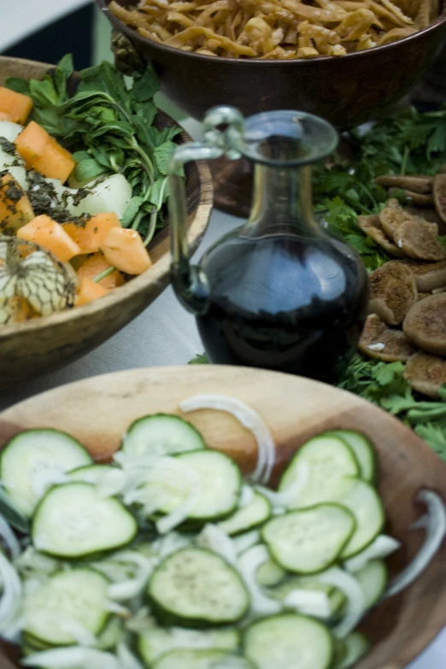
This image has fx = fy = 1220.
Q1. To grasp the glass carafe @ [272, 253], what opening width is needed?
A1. ~8.9 centimeters

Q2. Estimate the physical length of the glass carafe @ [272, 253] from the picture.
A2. ~13.7 centimeters

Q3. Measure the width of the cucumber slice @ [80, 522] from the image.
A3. ~4.6 centimeters

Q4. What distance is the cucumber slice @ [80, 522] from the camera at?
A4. ~54.7 centimeters

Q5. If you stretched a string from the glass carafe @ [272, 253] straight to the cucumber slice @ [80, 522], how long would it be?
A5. ~16.8 centimeters

